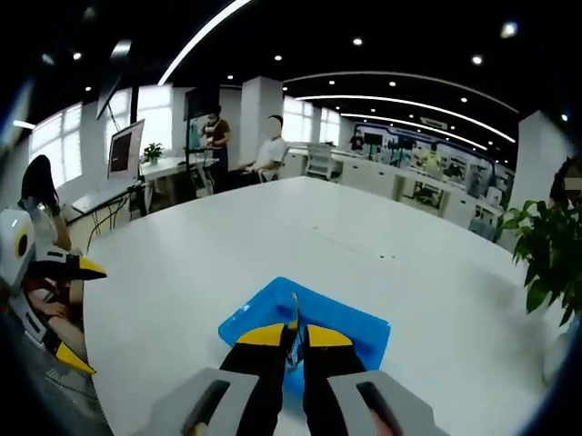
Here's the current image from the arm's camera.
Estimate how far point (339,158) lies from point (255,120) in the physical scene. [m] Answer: 2.01 metres
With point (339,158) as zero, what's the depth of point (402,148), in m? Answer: 1.53 metres
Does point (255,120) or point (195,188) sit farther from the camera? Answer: Point (255,120)
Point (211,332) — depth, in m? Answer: 0.22 metres
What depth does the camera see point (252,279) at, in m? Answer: 0.33 metres
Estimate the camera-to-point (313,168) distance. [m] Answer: 2.95 metres
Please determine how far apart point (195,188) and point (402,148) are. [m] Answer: 4.94 metres
